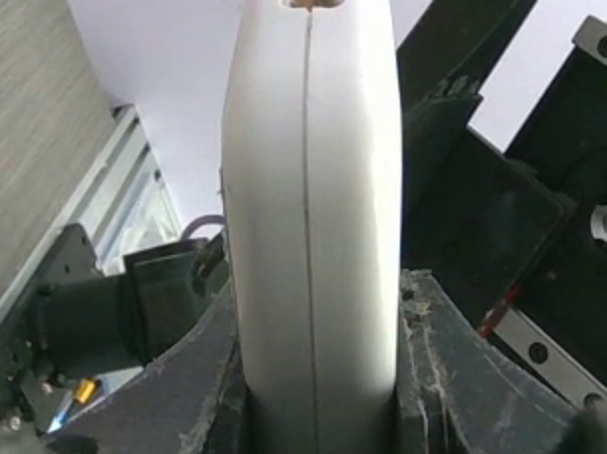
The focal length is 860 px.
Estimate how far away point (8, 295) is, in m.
0.544
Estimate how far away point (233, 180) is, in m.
0.078
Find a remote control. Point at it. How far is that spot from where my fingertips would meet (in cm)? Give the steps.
Where the fingertips would meet: pixel (335, 280), depth ≈ 14.9 cm
Remote control: pixel (311, 152), depth ≈ 7.5 cm
Forward = object depth - fingertip depth = 7.5 - 14.9 = -7.4 cm
Right of the fingertips ≈ -0.1 cm
Down from the fingertips ≈ -2.0 cm
Straight-line distance = √(forward² + right² + down²) = √((-7.4)² + (-0.1)² + (-2.0)²) = 7.7 cm
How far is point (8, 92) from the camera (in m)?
0.601
